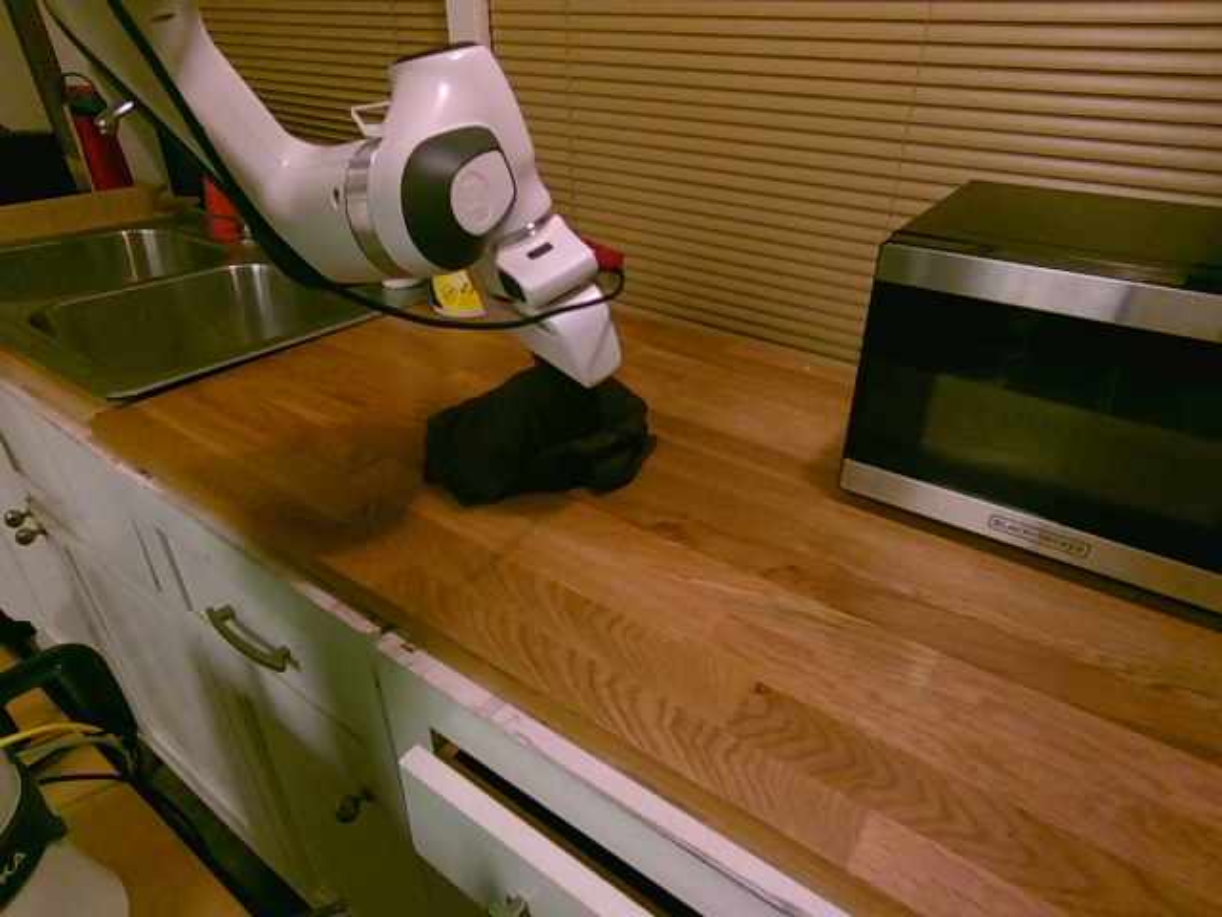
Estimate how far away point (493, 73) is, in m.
0.52
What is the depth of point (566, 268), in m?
0.56
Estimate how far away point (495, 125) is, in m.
0.53
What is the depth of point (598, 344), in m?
0.58
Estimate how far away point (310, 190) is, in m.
0.50
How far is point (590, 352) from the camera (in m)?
0.58
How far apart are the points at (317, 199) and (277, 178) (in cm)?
4.0
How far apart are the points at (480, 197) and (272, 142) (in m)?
0.15
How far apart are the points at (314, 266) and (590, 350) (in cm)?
20.6
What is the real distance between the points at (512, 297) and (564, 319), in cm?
4.7
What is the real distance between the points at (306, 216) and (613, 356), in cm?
23.7
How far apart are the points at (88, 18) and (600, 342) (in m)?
0.35
